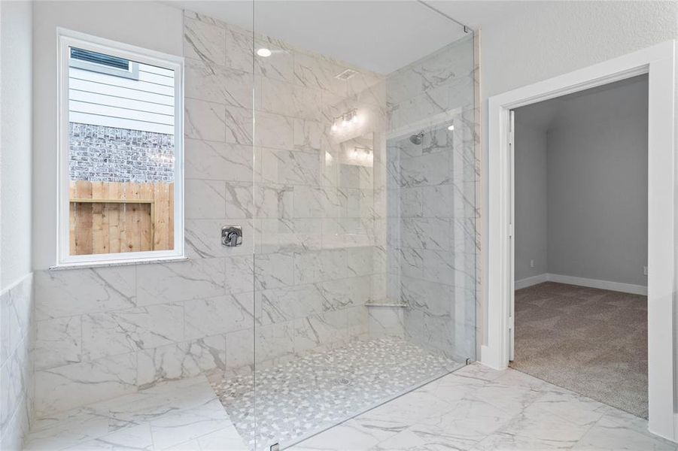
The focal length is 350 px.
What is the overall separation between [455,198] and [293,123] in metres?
1.42

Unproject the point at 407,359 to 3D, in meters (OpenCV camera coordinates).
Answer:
(0.48, 0.95, 2.47)

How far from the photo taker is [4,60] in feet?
4.99

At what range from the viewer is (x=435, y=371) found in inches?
101

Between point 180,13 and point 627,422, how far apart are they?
12.6ft

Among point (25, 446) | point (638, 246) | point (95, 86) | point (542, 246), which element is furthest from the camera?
point (542, 246)

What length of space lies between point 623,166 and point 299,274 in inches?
208

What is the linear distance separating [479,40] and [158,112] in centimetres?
252

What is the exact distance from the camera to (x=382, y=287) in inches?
93.6

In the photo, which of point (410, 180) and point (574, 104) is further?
point (574, 104)

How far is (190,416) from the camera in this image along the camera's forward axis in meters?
2.08

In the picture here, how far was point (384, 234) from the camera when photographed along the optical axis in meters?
2.36

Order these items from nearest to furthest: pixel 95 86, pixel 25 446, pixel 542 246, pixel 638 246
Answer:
pixel 25 446
pixel 95 86
pixel 638 246
pixel 542 246

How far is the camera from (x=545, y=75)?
236cm

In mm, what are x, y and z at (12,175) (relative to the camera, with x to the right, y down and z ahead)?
(-1537, -236, 1646)

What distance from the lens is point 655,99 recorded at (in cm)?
186

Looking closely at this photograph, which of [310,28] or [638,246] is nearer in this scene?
[310,28]

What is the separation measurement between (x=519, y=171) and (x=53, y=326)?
571 centimetres

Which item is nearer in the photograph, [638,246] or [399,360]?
[399,360]

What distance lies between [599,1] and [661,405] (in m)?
2.30

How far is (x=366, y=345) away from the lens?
2311mm

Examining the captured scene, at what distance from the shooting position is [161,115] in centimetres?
256

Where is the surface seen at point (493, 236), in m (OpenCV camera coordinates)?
(1.19, 0.08, 2.69)
